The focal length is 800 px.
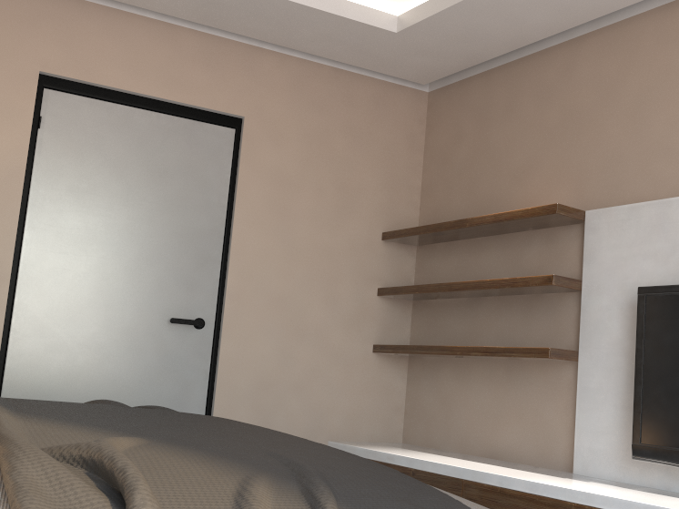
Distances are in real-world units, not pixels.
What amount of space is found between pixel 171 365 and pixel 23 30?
1762 millimetres

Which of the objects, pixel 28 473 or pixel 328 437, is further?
pixel 328 437

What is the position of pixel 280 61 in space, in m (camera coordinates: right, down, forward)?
(-0.32, -1.07, 4.55)

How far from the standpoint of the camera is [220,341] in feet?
14.0

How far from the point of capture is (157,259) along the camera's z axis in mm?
4242

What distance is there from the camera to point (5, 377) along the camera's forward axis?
3.93 metres

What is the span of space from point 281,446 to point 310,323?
10.0 ft

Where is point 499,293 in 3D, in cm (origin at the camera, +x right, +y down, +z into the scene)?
(81, 20, 398)

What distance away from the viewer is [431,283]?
458 centimetres

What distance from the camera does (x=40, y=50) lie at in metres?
4.09

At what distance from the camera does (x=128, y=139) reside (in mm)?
4254

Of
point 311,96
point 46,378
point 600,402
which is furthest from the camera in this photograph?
point 311,96

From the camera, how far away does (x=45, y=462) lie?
968 mm

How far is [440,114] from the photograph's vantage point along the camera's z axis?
4.76 metres

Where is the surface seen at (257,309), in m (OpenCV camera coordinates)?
(-0.43, 0.29, 4.36)

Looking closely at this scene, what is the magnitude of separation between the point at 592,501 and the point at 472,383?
4.41 ft

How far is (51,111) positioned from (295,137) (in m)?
1.22

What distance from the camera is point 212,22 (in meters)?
4.27

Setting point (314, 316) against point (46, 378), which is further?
point (314, 316)

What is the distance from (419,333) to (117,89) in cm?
206

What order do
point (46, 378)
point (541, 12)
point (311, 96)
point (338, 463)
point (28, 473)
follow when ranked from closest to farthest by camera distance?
point (28, 473)
point (338, 463)
point (541, 12)
point (46, 378)
point (311, 96)

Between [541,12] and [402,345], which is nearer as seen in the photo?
[541,12]

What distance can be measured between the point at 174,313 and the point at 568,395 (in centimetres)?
203
